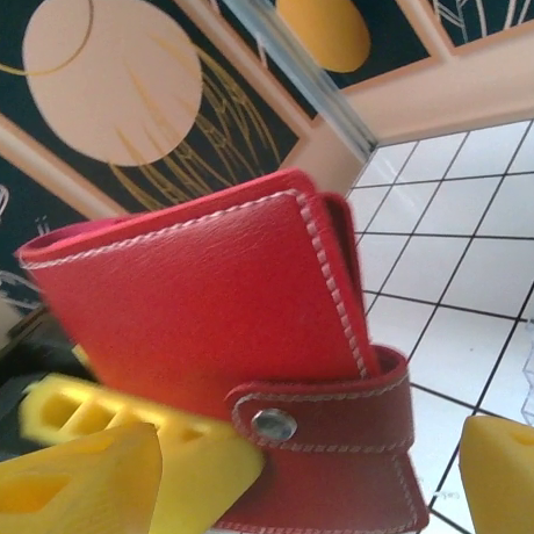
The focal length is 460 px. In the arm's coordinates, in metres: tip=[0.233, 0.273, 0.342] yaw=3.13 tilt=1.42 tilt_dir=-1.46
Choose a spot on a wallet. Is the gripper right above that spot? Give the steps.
Wallet: at (214, 305)
Spot straight below the gripper: (409, 512)
Offset right in the picture: about -0.001 m
Offset up in the picture: about 0.019 m
Picture right, in the arm's axes = (cos(yaw), sin(yaw)) = (cos(3.13), sin(3.13)) = (-1.000, 0.012)
Picture up, in the arm's axes = (-sin(yaw), cos(yaw)) = (-0.012, -1.000)
Move = offset right * picture right + offset up * picture up = -0.001 * (-1.000, 0.012) + 0.019 * (-0.012, -1.000) = (0.001, -0.019) m
Goal = tip + move = (0.233, 0.273) + (0.001, -0.019) = (0.234, 0.254) m
Length of the move = sqrt(0.001^2 + (-0.019)^2) = 0.019 m
Lined up (within 0.02 m)? 0.019 < 0.02, so yes
